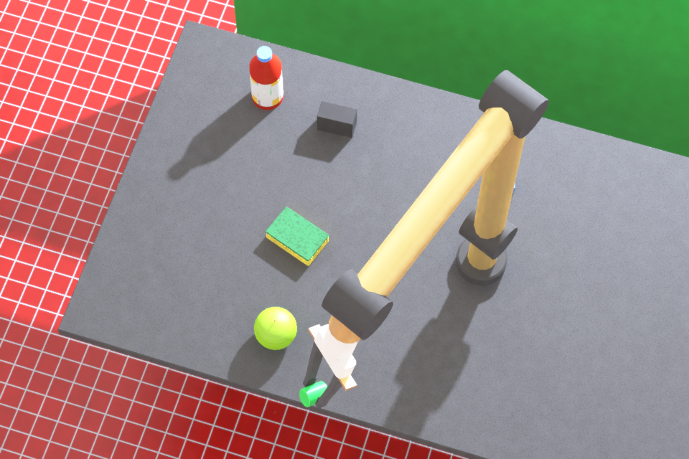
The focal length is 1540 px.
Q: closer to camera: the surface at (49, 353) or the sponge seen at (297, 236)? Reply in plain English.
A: Should be the sponge seen at (297, 236).
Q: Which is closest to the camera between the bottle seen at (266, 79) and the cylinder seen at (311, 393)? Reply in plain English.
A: The cylinder is closer.
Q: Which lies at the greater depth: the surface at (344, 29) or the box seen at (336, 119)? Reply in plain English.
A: The surface at (344, 29) lies farther out.
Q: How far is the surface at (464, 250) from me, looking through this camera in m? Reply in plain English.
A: Depth: 3.08m.
